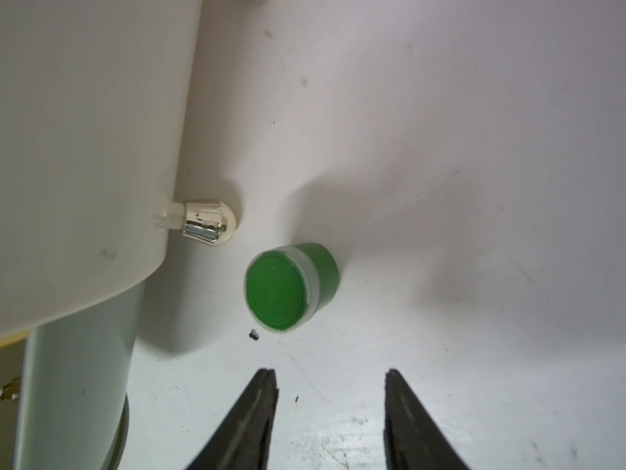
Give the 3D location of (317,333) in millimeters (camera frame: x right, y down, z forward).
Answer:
(3, 48, 139)

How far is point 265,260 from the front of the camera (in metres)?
0.11

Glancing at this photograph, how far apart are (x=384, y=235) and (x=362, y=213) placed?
0.54 inches

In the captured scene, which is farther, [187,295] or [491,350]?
[187,295]

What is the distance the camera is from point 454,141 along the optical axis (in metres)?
0.10

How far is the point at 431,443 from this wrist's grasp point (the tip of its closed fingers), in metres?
0.04

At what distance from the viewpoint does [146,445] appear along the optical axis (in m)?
0.21

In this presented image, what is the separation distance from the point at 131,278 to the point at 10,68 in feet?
0.20

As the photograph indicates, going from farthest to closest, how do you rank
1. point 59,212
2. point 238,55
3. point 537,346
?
point 238,55 → point 537,346 → point 59,212

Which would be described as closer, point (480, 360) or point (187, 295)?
point (480, 360)

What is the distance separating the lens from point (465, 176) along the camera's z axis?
102 mm

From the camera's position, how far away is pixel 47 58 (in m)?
0.06

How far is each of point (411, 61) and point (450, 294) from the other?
0.09 meters

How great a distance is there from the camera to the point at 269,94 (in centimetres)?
13.8

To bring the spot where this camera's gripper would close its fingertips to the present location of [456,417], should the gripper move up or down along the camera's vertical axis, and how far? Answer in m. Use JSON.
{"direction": "down", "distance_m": 0.023}

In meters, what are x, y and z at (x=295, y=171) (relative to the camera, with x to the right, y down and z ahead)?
(-0.009, -0.030, 0.136)

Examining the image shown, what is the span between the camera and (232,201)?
15.6cm

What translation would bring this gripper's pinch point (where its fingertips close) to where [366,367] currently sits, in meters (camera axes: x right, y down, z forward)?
(0.022, 0.010, 0.032)

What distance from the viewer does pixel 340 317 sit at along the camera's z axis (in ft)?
0.43

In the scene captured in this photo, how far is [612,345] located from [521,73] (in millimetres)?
94

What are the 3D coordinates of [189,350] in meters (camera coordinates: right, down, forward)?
(-0.084, 0.074, 0.184)

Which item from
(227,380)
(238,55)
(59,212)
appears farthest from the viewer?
(227,380)

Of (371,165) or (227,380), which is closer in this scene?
(371,165)

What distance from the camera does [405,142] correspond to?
11.1 cm

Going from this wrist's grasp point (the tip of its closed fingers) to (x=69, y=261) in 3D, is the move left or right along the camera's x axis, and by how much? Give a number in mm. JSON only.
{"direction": "left", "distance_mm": 69}

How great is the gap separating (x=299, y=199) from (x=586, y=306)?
0.394 ft

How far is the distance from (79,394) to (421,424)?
11.6 cm
